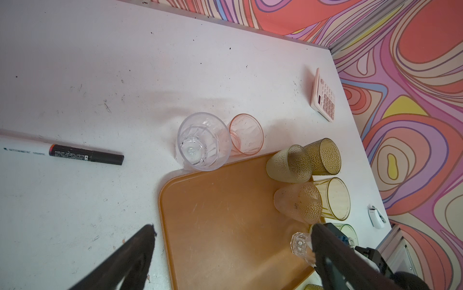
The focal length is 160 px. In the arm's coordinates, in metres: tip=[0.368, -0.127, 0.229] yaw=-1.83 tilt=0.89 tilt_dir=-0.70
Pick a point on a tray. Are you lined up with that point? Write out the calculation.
Tray: pixel (227, 233)
Going straight down, the gripper lands at: (172, 212)
Offset right in the image ≈ 0.104 m
Offset up in the image ≈ -0.038 m
Image right, in the arm's axes = (cos(yaw), sin(yaw)) = (cos(-1.83), sin(-1.83)) = (-0.256, -0.967)
Image up, in the arm's axes = (-sin(yaw), cos(yaw)) = (0.967, -0.256)
Move = offset right × image right + offset up × image up = 0.104 × (-0.256, -0.967) + (-0.038) × (0.967, -0.256) = (-0.063, -0.091) m
New position = tip + move = (0.368, -0.127) + (-0.063, -0.091) = (0.305, -0.218) m
Length of the move = √((-0.063)² + (-0.091)²) = 0.111 m
Lined up (within 0.02 m)? 0.111 ≥ 0.02, so no
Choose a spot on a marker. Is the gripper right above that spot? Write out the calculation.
Marker: pixel (73, 154)
Going straight down, the gripper lands at: (172, 212)
Offset right in the image ≈ -0.139 m
Offset up in the image ≈ 0.076 m
Image right, in the arm's axes = (cos(yaw), sin(yaw)) = (cos(-1.83), sin(-1.83)) = (-0.256, -0.967)
Image up, in the arm's axes = (-sin(yaw), cos(yaw)) = (0.967, -0.256)
Move = offset right × image right + offset up × image up = -0.139 × (-0.256, -0.967) + 0.076 × (0.967, -0.256) = (0.109, 0.115) m
New position = tip + move = (0.368, -0.127) + (0.109, 0.115) = (0.477, -0.012) m
Length of the move = √(0.109² + 0.115²) = 0.158 m
Lined up (within 0.02 m)? 0.158 ≥ 0.02, so no
